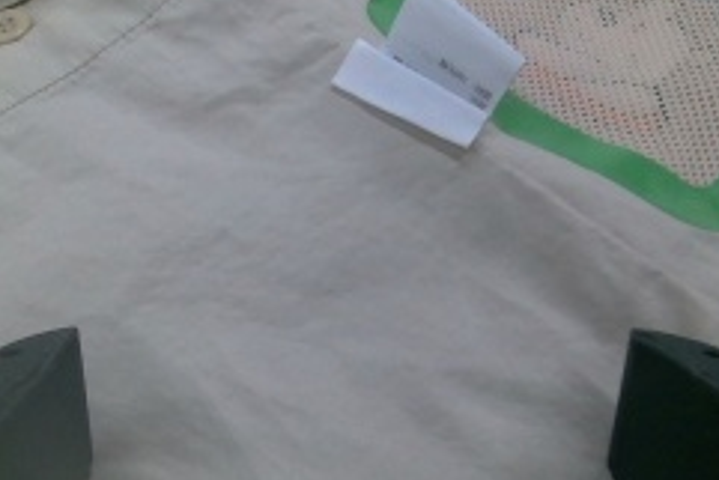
(1) If the picture were mirrored vertically, on which side of the white tag at (451, 67) would the button at (10, 25) show up, left or right?
A) left
B) right
Solution: A
(2) Counting sideways only, which of the white tag at (451, 67) or the button at (10, 25) sits farther from the left side of the frame?
A) the button
B) the white tag
Solution: B
